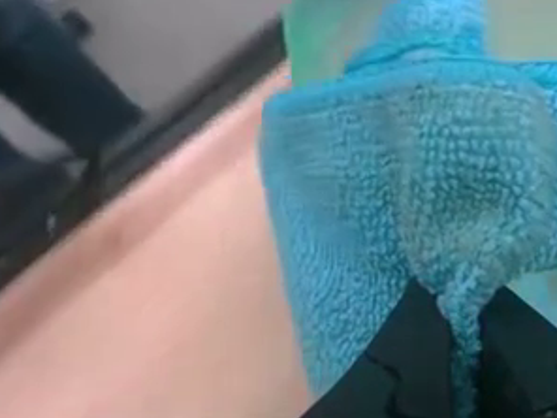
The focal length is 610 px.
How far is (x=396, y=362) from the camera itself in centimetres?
7.1

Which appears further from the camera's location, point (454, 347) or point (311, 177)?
point (311, 177)

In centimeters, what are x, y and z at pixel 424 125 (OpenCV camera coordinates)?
(2.2, -1.3, 9.1)

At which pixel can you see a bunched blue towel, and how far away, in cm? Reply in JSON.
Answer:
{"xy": [428, 183], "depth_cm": 9.1}

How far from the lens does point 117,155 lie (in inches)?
10.05

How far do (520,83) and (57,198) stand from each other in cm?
20.5

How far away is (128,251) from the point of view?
235 millimetres

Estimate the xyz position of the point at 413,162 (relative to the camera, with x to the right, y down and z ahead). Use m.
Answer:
(0.021, -0.007, 0.093)

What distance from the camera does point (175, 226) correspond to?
0.768 ft

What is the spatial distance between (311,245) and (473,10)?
0.178ft

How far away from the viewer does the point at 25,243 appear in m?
0.248

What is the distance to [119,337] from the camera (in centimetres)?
22.1

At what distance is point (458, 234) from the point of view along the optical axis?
0.090 m

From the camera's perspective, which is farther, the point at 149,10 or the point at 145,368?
the point at 149,10

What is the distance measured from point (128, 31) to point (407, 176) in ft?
4.017

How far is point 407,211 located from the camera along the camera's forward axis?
0.316ft

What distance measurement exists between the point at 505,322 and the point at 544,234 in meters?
0.017

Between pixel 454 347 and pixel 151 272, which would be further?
pixel 151 272
